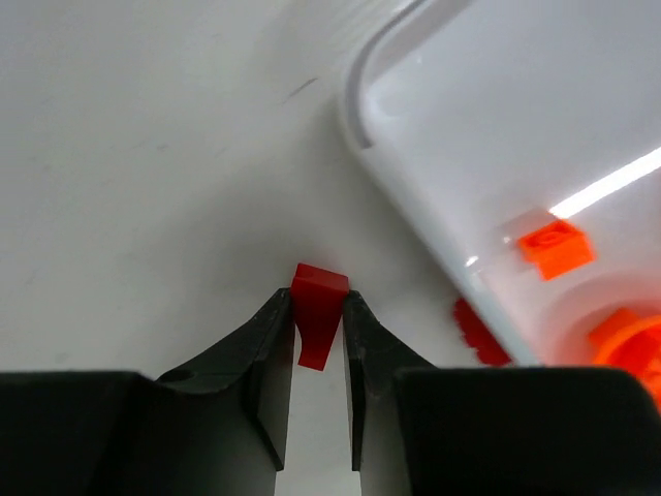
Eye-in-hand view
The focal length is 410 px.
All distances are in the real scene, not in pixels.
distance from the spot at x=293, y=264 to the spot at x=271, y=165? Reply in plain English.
Somewhere around 3.6 centimeters.
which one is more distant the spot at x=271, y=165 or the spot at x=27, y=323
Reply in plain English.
The farther one is the spot at x=27, y=323.
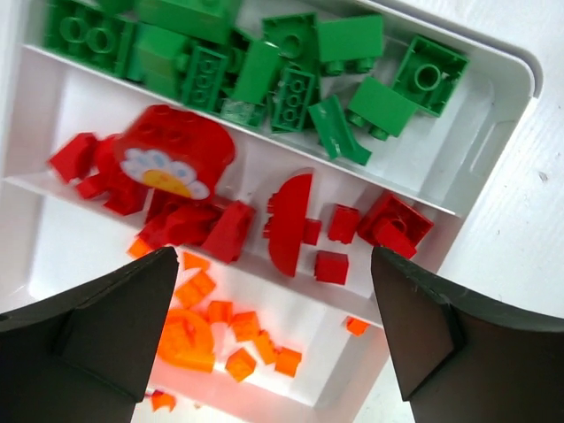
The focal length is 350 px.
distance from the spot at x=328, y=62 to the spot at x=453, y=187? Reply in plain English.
Somewhere around 10.7 centimeters.
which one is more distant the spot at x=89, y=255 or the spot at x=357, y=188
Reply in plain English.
The farther one is the spot at x=89, y=255.
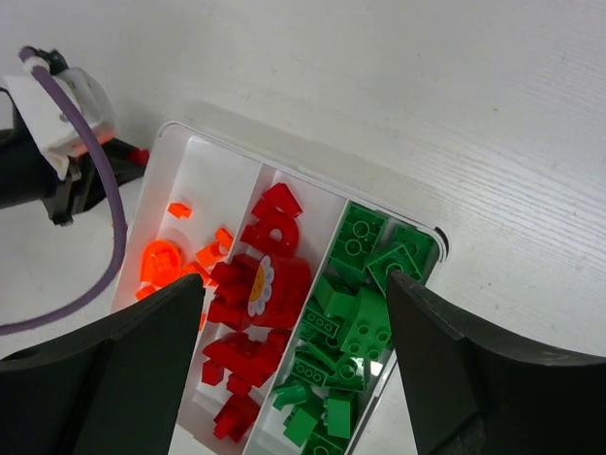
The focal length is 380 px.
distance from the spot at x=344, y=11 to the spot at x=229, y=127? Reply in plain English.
Somewhere around 14.7 centimeters.
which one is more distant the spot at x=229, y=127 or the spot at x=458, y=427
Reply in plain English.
The farther one is the spot at x=229, y=127.
